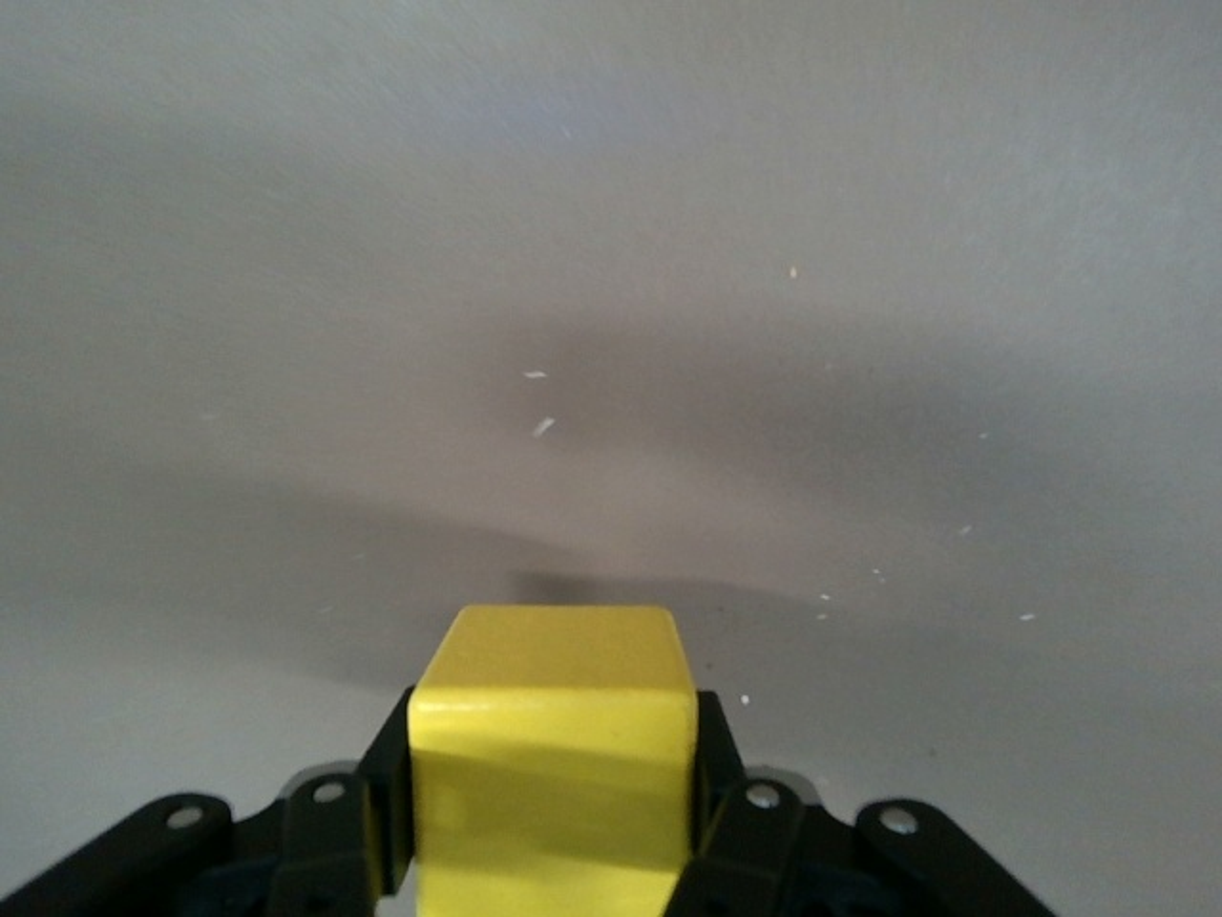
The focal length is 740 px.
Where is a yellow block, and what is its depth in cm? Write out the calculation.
Pixel: (548, 715)
Edge pixels: (413, 761), (692, 761)
Apparent size = 692 - 413 = 279 px
Real size ≈ 4.7 cm
Depth = focal length * real size / apparent size = 740 * 4.7 / 279 = 12.5 cm
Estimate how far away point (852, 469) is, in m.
0.193
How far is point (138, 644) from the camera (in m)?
0.215
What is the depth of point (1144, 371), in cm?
18.4
